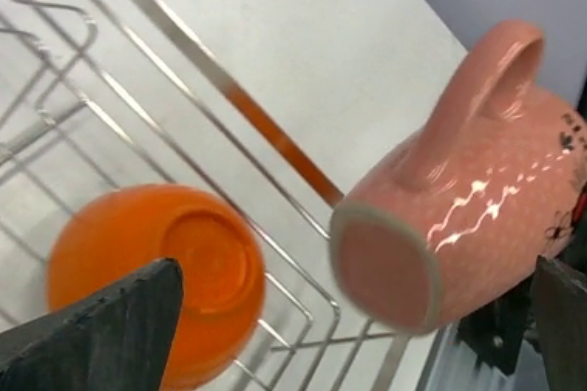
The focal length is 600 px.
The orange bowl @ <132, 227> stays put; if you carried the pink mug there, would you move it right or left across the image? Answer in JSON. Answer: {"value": "left"}
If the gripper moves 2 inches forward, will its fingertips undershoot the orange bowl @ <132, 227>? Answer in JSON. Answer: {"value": true}
